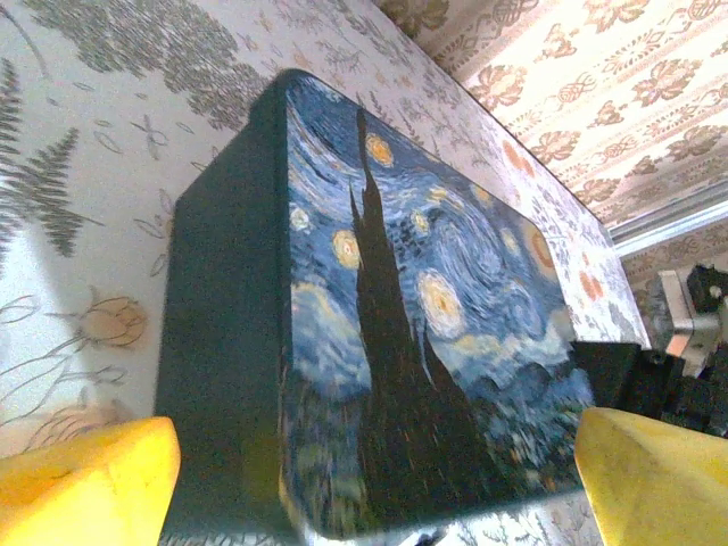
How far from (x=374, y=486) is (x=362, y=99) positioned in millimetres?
275

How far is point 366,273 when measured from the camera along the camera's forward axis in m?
0.12

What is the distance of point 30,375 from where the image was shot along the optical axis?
12.0 centimetres

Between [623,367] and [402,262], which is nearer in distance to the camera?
[402,262]

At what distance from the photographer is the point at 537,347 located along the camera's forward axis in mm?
180

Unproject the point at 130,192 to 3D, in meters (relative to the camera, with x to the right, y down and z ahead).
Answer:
(-0.087, -0.030, 0.162)

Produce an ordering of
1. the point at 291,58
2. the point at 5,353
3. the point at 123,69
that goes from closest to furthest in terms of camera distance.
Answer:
the point at 5,353 → the point at 123,69 → the point at 291,58

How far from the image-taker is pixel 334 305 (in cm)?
10.7

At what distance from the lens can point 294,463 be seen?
8.3 cm

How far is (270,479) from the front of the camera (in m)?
0.08

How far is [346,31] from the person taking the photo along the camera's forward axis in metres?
0.33

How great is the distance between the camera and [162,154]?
0.582 ft

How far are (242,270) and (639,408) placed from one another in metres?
0.21

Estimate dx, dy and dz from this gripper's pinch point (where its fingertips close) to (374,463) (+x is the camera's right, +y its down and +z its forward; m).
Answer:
(0.000, 0.007, 0.002)

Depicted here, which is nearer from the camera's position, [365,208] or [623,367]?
[365,208]

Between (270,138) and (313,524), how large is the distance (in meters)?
0.09

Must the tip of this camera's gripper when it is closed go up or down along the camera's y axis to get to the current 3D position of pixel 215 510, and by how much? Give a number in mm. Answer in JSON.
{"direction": "down", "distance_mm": 18}

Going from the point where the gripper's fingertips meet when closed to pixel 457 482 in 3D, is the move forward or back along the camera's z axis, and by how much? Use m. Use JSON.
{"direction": "forward", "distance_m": 0.019}

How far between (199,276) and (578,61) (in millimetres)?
498

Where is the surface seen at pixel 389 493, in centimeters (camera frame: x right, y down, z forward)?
(0.5, 4.7, 9.5)

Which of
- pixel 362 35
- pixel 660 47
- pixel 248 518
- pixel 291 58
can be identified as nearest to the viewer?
pixel 248 518

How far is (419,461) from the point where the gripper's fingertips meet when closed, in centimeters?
1.9

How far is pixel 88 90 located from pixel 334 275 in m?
0.13

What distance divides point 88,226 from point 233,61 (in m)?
0.13

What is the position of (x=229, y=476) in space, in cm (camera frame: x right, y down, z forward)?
(-3.0, 4.4, 9.6)

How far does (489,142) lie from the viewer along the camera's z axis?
0.47m

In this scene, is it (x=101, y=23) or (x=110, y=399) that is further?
(x=101, y=23)
